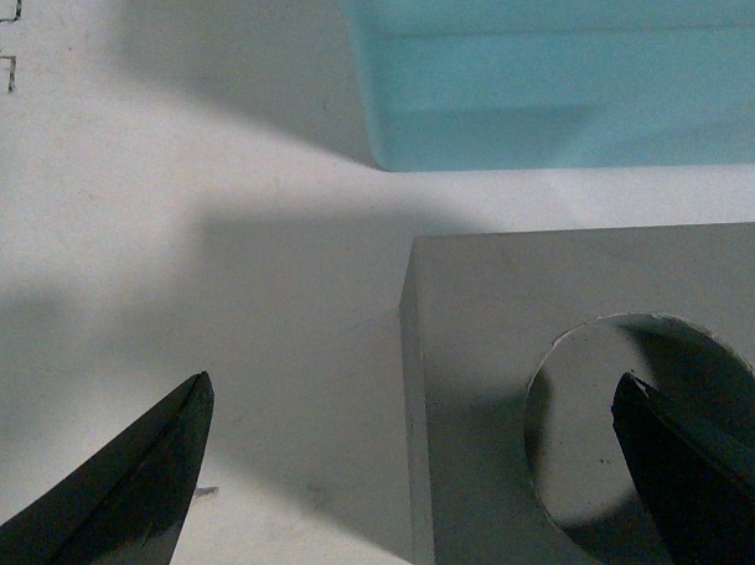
gripper advance to level with the box seen at (491, 68) (centimeters) = 6
left-right and up-down from the gripper's centerline to the box seen at (491, 68) (centimeters) = 3 to the right, then 5 up
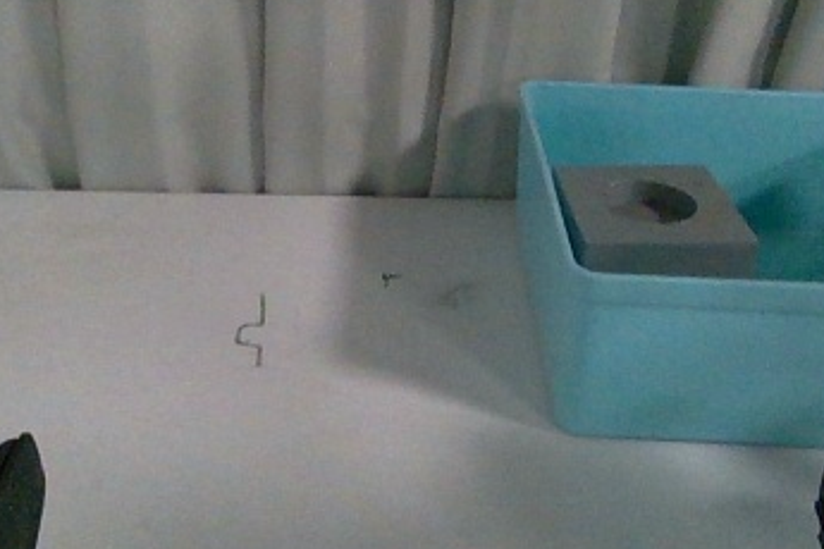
gripper advance to level with the box seen at (789, 354) (centimeters) = 28
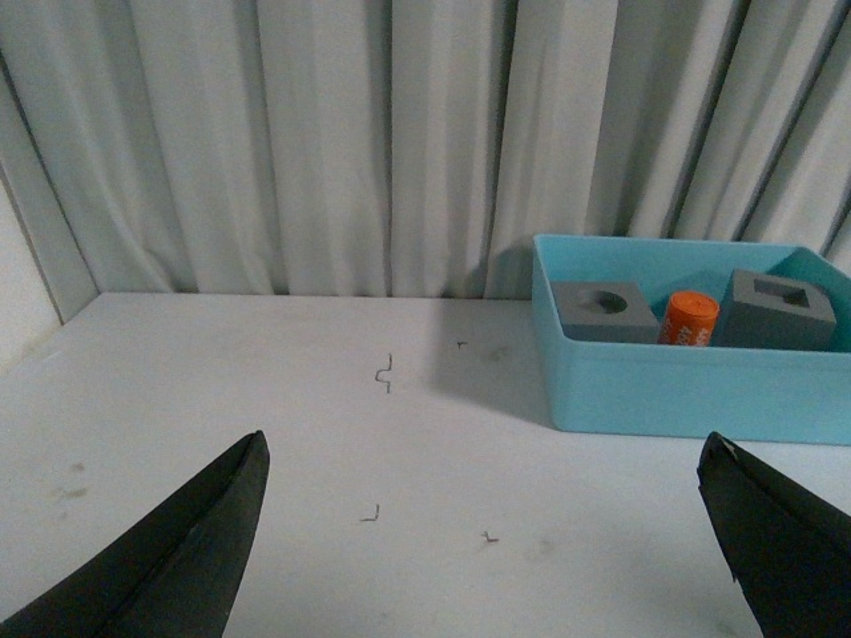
gripper advance to level with the box seen at (616, 388) (centimeters) = 28
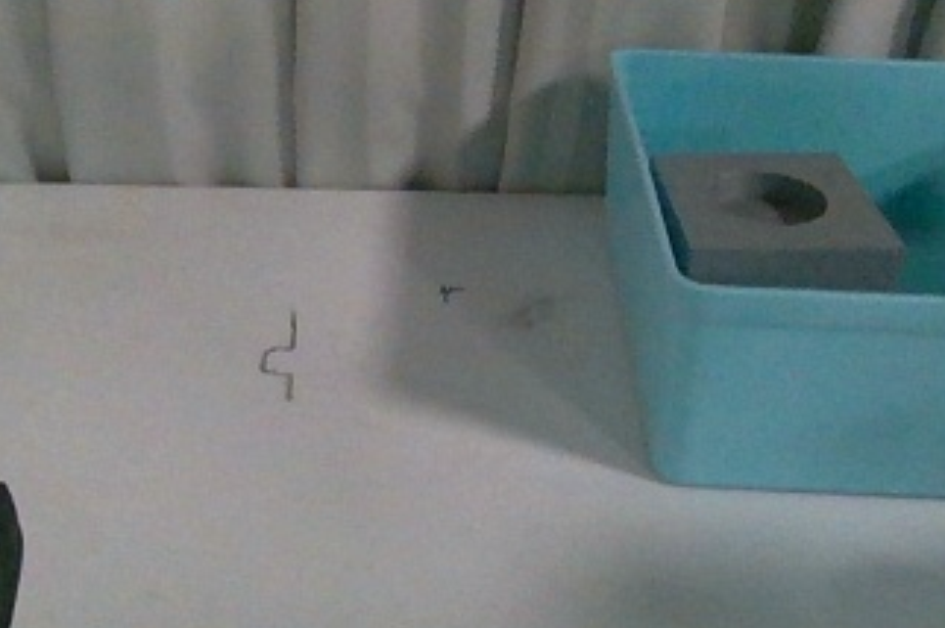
gripper advance to level with the box seen at (943, 385) (centimeters) = 28
